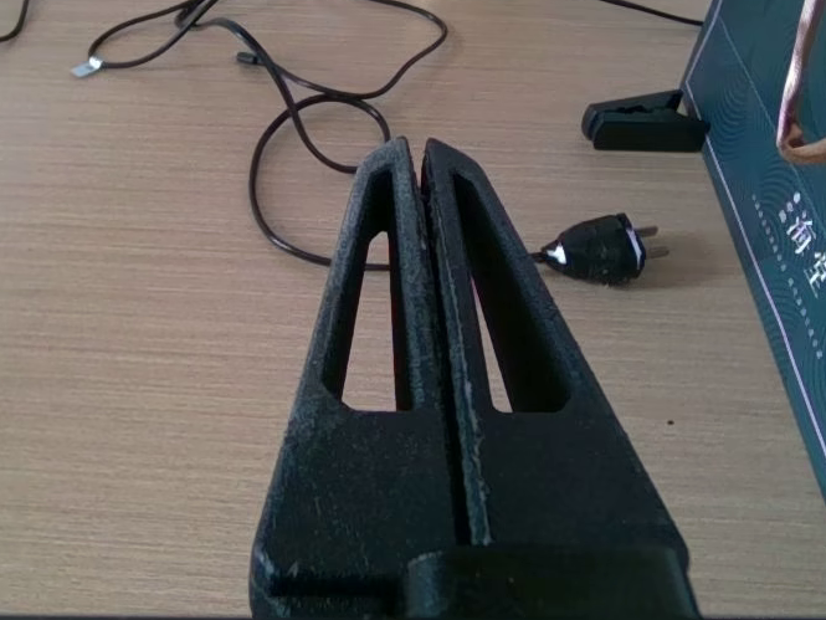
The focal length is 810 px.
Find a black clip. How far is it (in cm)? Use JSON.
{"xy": [644, 122], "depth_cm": 43.0}
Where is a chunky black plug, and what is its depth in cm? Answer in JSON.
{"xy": [606, 246], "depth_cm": 36.3}
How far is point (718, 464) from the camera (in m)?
0.32
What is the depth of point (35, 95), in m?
0.47
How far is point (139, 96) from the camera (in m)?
0.47
